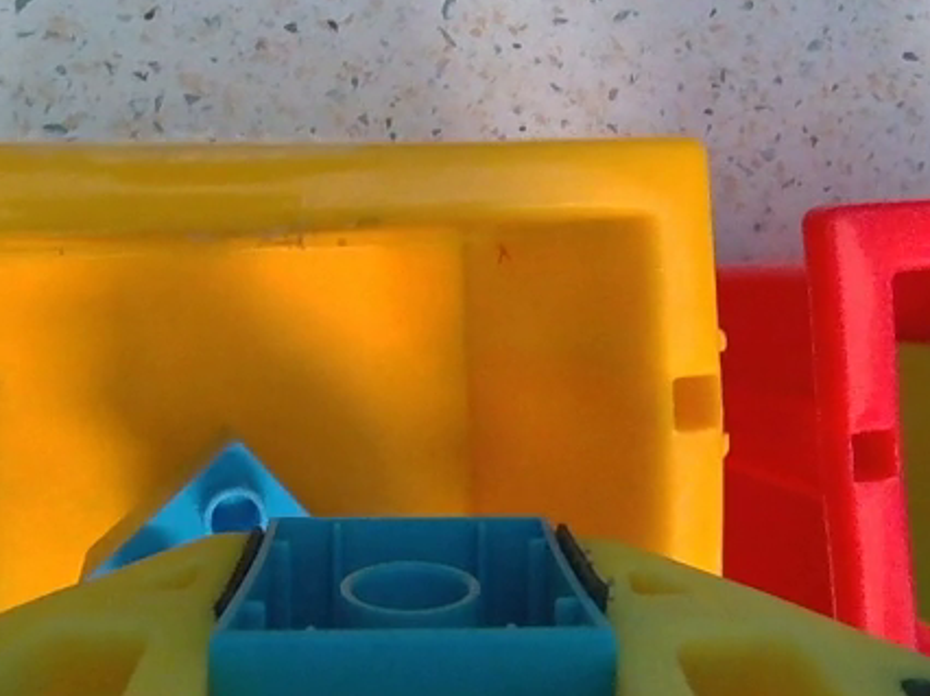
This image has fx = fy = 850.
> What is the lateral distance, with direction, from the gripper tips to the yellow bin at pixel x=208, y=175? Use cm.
2 cm to the left
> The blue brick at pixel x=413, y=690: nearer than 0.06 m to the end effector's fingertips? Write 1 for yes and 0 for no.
1
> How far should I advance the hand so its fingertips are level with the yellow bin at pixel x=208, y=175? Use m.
0.02 m
